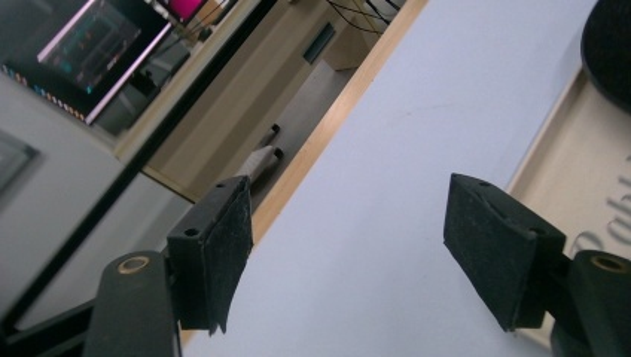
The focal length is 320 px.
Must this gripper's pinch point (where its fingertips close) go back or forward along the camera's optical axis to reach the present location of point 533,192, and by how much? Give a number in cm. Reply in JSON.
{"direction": "forward", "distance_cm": 7.4}

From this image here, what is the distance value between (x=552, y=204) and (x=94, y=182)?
1.29 meters

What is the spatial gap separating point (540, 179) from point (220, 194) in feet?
0.61

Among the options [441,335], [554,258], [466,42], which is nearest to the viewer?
[554,258]

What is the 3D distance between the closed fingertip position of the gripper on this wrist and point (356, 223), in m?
0.17

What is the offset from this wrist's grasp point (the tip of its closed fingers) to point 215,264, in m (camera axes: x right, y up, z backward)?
(-0.034, -0.014, 0.037)

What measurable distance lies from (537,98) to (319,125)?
0.966ft

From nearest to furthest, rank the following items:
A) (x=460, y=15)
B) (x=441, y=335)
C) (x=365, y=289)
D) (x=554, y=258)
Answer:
(x=554, y=258)
(x=441, y=335)
(x=365, y=289)
(x=460, y=15)

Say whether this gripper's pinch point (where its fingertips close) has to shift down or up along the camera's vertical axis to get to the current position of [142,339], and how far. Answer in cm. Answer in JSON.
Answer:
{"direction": "down", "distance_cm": 1.8}

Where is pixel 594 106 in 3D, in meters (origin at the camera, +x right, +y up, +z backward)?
(0.168, 0.043, -0.192)

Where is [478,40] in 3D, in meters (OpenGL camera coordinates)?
(0.157, 0.131, -0.306)

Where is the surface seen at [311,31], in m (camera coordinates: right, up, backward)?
(-0.012, 0.649, -1.429)

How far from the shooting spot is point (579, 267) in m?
0.06

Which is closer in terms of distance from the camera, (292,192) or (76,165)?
(292,192)

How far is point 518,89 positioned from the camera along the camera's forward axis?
240 millimetres

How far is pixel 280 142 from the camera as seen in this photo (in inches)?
76.25

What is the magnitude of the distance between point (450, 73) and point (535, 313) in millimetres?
280

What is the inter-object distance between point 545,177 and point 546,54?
0.378 feet

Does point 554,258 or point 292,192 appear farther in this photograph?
point 292,192

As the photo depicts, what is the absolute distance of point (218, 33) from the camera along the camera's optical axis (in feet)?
3.83

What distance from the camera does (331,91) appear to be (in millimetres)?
1873

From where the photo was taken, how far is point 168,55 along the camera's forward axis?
4.857ft

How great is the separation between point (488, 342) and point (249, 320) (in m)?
0.21

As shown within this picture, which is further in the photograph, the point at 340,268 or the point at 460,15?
the point at 460,15

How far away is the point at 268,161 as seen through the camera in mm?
1841

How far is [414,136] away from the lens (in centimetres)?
29.1

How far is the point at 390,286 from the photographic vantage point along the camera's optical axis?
0.22m
